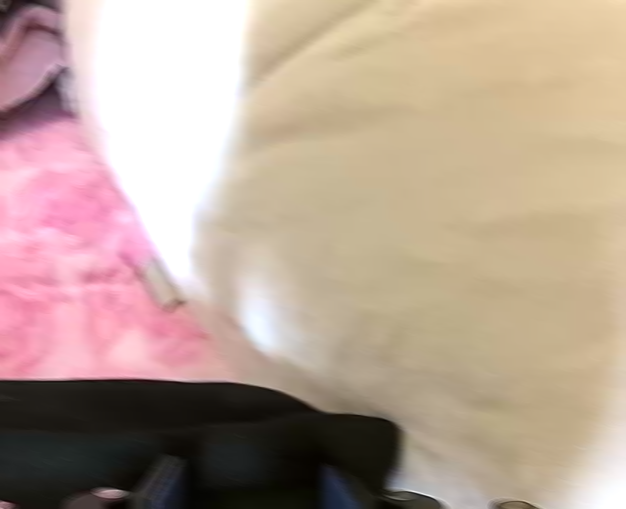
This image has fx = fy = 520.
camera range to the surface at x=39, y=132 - 17.4 inches
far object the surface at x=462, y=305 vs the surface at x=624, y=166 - The surface at x=462, y=305
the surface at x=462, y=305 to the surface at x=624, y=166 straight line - 2.0 inches
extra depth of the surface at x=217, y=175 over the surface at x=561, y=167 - 3.8 inches
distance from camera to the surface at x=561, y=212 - 4.0 inches
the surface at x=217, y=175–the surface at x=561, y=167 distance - 5.1 inches
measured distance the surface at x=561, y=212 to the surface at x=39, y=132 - 18.7 inches
